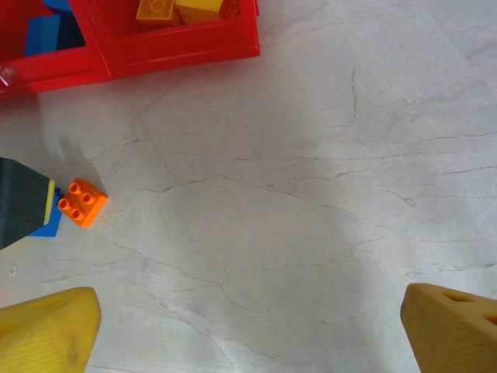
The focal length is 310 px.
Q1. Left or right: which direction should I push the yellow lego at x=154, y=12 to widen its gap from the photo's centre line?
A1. left

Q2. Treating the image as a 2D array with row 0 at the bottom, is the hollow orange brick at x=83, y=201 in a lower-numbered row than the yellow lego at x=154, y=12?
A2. yes

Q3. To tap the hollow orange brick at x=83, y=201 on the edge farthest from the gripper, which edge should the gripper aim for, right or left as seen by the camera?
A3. left

